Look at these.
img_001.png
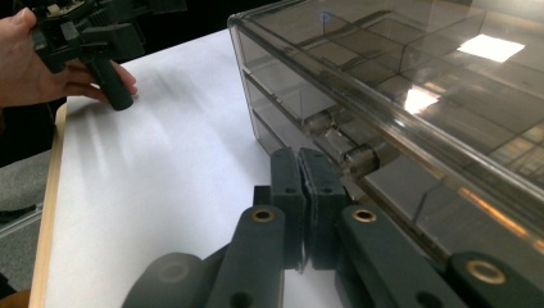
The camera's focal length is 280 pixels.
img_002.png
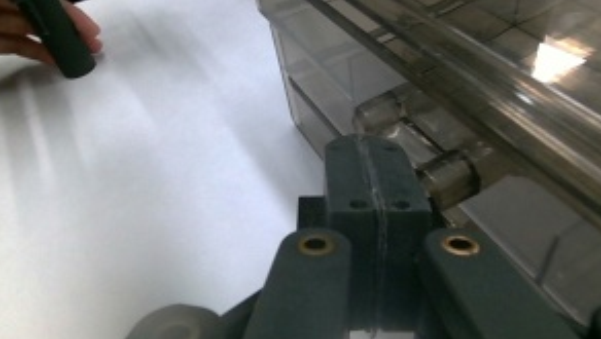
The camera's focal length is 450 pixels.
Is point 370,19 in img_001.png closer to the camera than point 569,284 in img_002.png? no
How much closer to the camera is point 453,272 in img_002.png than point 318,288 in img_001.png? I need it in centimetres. 9.1
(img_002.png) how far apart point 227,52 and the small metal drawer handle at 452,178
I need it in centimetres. 25.0
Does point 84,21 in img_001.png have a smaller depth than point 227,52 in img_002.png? yes
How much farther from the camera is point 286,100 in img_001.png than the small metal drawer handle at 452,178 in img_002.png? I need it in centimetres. 5.4
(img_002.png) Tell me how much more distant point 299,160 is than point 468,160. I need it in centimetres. 14.0
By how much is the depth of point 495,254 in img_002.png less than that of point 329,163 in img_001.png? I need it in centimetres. 2.7
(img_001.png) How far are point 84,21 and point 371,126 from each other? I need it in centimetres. 28.1
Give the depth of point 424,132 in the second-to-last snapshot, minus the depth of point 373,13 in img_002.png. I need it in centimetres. -3.0
